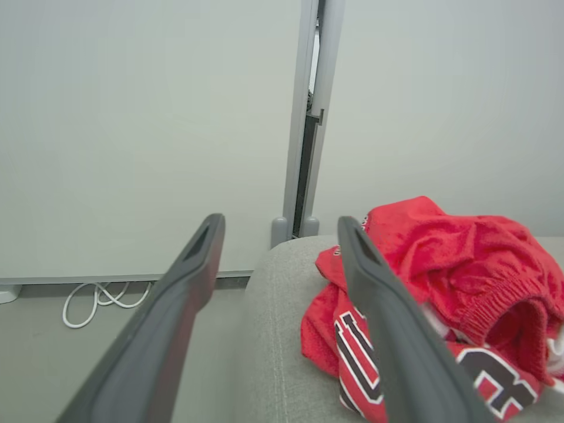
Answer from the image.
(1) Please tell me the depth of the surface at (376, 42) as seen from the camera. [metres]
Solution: 0.554 metres.
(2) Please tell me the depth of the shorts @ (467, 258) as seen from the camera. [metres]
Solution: 0.203 metres.
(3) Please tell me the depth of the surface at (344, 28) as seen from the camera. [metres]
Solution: 0.537 metres.
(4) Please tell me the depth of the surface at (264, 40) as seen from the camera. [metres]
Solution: 0.530 metres.
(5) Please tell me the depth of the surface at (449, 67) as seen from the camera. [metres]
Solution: 0.591 metres.
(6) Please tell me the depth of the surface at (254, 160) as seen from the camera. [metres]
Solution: 0.638 metres.
